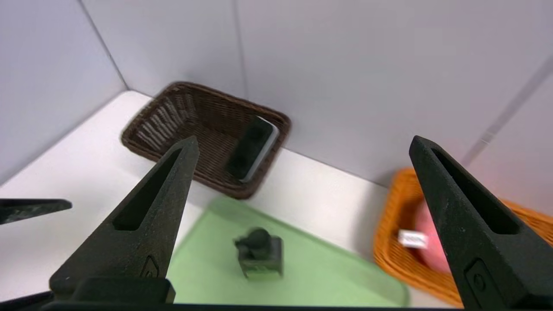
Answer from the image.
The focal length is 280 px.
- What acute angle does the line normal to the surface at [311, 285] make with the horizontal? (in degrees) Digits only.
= 89
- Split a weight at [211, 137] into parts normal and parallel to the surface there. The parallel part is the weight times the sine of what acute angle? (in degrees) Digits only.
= 1
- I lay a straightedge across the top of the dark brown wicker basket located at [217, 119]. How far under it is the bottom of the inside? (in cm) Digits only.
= 10.1
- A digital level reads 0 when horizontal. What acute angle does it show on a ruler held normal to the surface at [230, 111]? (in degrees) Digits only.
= 7
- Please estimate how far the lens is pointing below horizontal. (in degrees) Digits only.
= 52
